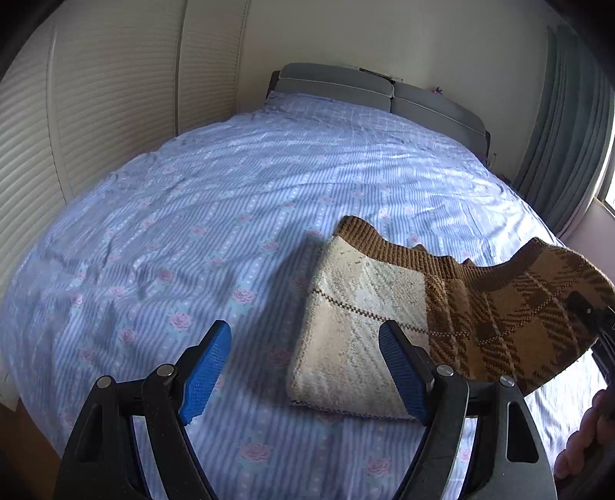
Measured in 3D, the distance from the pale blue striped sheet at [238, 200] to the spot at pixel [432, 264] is 29.6 cm.
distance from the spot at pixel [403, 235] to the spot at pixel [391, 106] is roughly 164.2 cm
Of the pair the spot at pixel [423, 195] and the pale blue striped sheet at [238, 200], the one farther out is the spot at pixel [423, 195].
